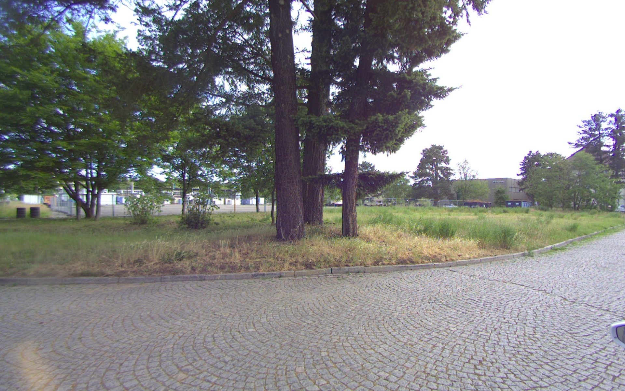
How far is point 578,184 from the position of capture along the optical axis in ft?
175

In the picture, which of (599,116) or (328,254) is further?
(599,116)

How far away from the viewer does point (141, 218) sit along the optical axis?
15.8 metres

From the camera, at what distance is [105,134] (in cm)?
1752

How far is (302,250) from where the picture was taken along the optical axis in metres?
7.94

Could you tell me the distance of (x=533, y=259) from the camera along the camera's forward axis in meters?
9.04

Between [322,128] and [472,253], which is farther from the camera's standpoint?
[472,253]

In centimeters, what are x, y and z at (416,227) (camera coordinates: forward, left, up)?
(1387, -438, -125)

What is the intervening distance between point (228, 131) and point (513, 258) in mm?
8575

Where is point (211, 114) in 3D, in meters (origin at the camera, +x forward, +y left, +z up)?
(6.92, 2.24, 1.73)

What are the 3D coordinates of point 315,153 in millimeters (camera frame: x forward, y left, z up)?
(11985, -22, 1592)

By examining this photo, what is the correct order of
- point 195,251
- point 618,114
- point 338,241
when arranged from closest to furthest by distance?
point 195,251
point 338,241
point 618,114

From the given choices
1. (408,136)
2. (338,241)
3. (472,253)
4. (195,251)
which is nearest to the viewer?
(195,251)

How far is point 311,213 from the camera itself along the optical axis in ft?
38.8

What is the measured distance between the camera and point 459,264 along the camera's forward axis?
28.0 feet

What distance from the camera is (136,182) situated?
2071cm

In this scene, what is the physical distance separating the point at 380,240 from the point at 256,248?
13.0ft

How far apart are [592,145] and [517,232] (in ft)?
259

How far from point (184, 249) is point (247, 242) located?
1.61m

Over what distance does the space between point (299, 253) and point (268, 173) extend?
748cm

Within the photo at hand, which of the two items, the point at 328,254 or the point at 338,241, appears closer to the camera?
the point at 328,254

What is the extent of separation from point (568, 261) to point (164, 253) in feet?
34.5

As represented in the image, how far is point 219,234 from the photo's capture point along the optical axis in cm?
991
